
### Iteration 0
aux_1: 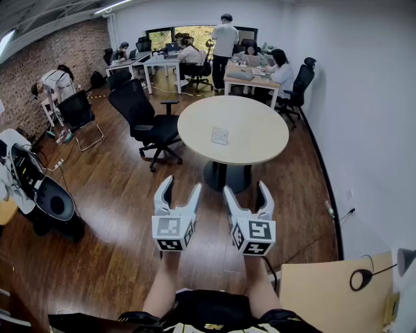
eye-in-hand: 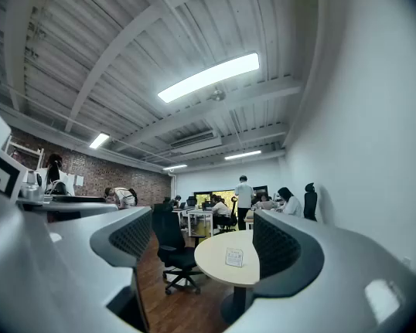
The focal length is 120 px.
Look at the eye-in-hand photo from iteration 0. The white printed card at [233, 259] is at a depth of 2 ft.

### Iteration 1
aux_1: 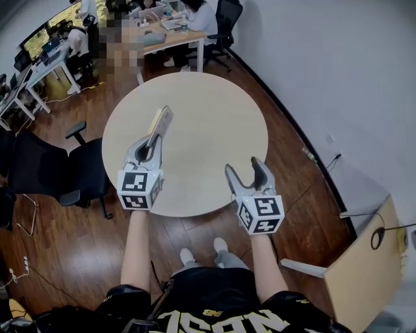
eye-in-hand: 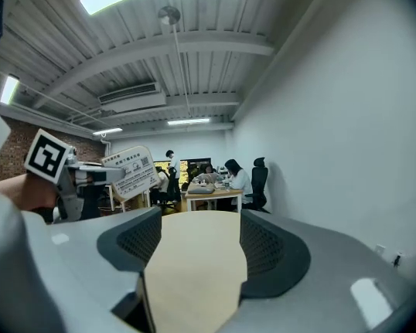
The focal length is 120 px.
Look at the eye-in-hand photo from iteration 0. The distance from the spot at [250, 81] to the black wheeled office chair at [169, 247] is 8 ft.
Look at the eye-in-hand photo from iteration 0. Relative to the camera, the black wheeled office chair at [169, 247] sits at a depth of 4 ft.
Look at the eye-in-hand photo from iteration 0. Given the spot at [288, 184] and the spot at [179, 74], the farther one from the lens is the spot at [288, 184].
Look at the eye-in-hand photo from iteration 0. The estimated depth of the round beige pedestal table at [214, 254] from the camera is 3 ft.
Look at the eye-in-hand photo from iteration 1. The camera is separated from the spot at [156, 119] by 12 ft.
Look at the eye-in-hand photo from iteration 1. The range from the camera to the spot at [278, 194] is 6 ft.
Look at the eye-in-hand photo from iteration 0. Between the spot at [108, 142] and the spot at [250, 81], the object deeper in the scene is the spot at [108, 142].
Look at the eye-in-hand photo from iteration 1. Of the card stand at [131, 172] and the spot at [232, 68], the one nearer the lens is the card stand at [131, 172].
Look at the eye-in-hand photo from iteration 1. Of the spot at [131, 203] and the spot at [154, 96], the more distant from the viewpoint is the spot at [131, 203].
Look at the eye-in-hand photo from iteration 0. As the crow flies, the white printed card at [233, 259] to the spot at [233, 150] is 14 ft.
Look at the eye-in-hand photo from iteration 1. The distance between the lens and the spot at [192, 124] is 12 ft.
